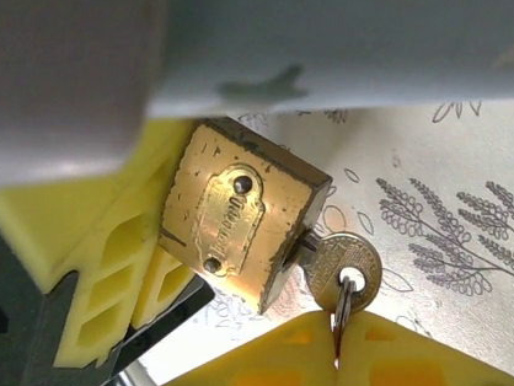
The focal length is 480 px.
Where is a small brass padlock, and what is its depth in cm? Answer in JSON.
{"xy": [245, 197], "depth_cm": 8.2}
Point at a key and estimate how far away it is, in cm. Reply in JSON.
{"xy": [324, 256], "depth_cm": 8.9}
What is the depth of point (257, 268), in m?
0.084
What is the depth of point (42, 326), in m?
0.078
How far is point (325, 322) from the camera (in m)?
0.084
